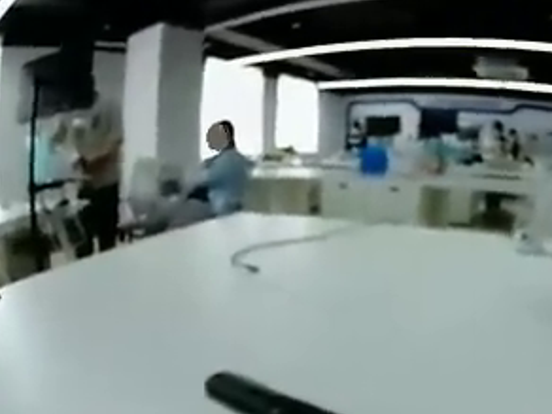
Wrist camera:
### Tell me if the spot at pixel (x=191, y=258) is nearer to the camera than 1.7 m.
Yep.

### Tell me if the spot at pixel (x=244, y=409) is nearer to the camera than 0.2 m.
Nope.

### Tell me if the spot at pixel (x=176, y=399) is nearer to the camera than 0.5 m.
Yep.

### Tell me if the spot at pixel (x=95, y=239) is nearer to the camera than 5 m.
Yep.

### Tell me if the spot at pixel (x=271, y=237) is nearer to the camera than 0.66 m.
Nope.

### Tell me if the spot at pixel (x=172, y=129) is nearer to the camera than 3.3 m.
Nope.

